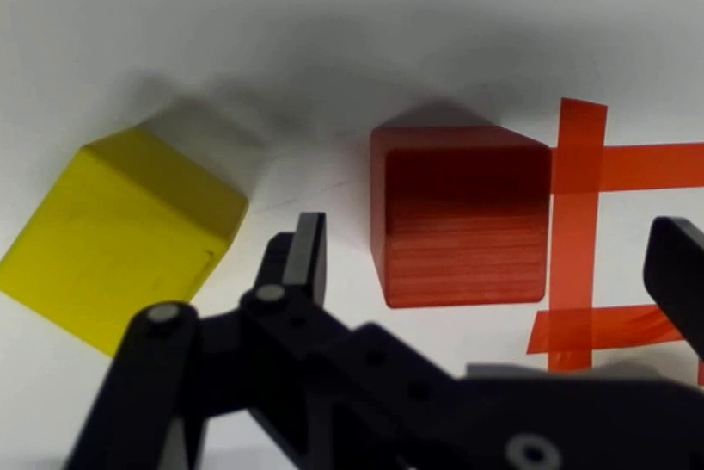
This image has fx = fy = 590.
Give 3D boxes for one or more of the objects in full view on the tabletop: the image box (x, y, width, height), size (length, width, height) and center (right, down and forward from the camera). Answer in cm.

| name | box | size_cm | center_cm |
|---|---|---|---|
| red cube | [370, 126, 181, 182] | [5.1, 5.0, 5.2] | [3.1, -1.1, 19.6] |

